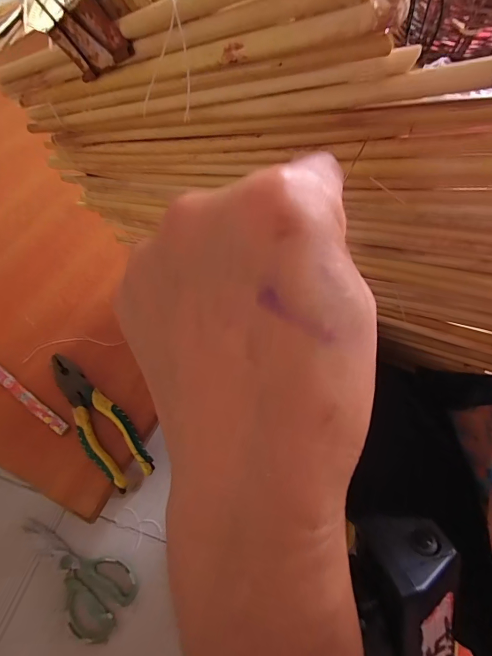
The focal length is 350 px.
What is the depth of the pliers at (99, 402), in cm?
41.6
